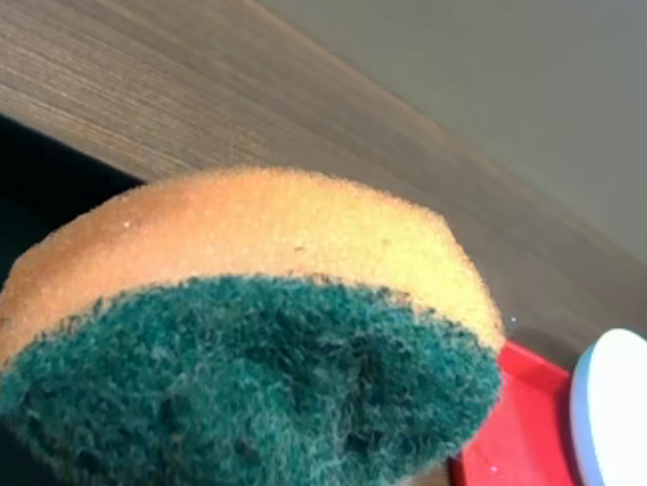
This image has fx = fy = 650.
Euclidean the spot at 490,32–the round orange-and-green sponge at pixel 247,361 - 47.6 cm
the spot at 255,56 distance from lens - 41.9 cm
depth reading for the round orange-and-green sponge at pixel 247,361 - 6.9 cm
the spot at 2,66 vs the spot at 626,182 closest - the spot at 2,66
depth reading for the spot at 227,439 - 6.9 cm
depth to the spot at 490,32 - 49.3 cm
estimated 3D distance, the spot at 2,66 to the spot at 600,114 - 48.5 cm
